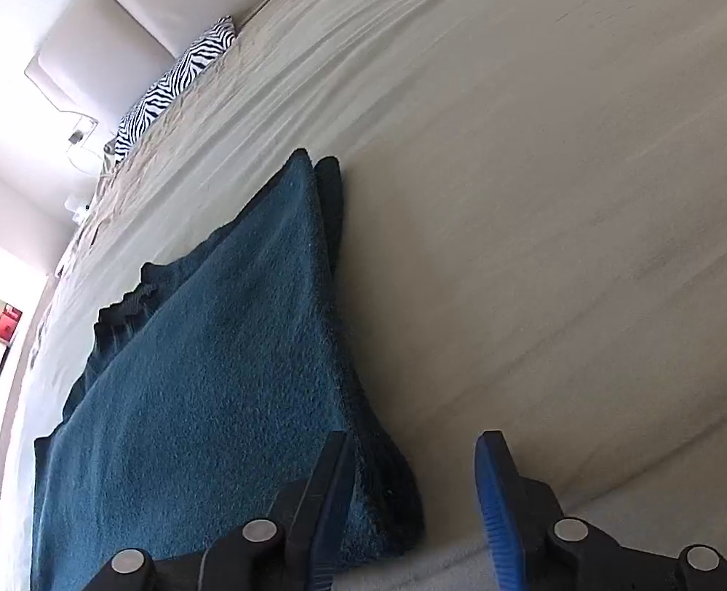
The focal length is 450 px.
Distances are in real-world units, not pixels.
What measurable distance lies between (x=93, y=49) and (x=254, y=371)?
1.822 m

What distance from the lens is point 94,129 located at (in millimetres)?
1712

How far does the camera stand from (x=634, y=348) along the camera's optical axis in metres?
0.115

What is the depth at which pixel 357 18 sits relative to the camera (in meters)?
0.467

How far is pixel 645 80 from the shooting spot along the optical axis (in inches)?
6.29

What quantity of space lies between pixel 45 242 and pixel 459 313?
2419 millimetres

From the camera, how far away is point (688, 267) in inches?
4.52

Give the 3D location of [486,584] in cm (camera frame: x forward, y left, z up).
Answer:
(10.5, -3.3, -8.2)

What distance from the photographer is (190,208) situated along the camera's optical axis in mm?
461

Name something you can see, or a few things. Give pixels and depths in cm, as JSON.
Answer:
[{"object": "beige bed cover", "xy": [682, 189], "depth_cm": 12.8}]

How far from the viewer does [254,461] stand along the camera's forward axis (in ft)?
0.572

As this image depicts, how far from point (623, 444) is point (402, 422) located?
0.255ft

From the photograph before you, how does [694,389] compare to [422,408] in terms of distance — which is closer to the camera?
[694,389]

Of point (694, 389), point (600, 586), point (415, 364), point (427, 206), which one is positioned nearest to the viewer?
point (600, 586)

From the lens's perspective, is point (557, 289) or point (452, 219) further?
point (452, 219)

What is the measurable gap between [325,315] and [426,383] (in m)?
0.053

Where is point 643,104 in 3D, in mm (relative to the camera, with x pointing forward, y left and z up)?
(156, -118, 86)

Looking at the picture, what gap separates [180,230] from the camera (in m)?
0.443
